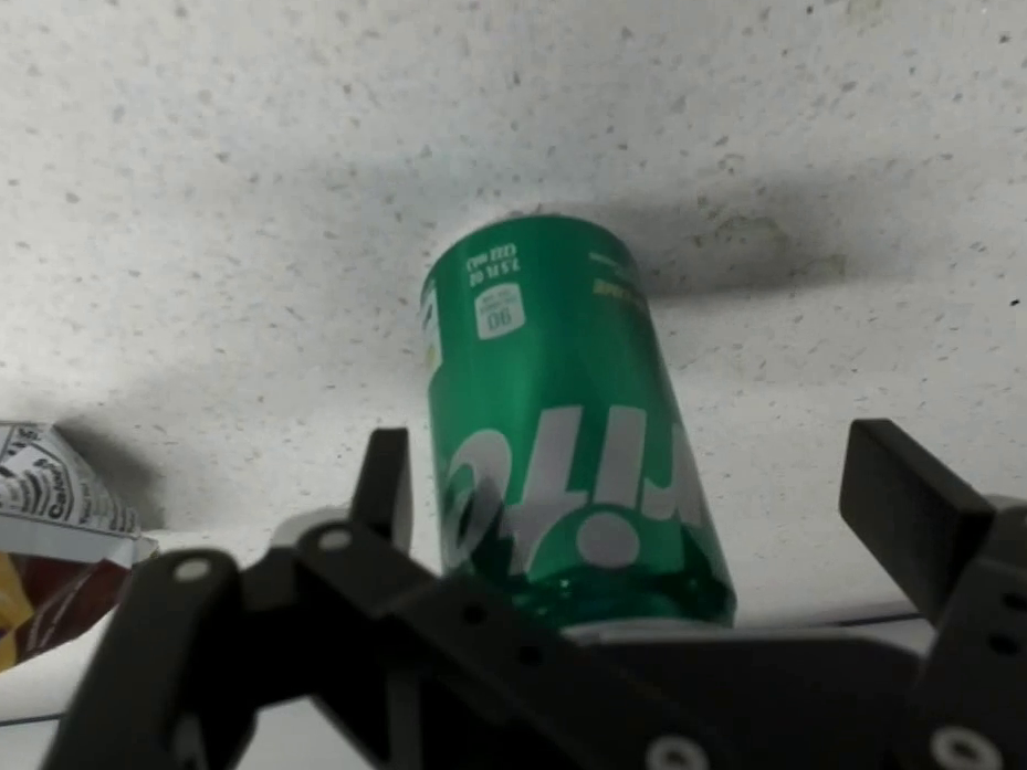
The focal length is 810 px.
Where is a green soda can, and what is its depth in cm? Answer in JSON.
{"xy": [556, 383], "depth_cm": 16.2}
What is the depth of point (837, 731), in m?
0.082
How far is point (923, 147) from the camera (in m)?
0.190
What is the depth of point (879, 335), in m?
0.250
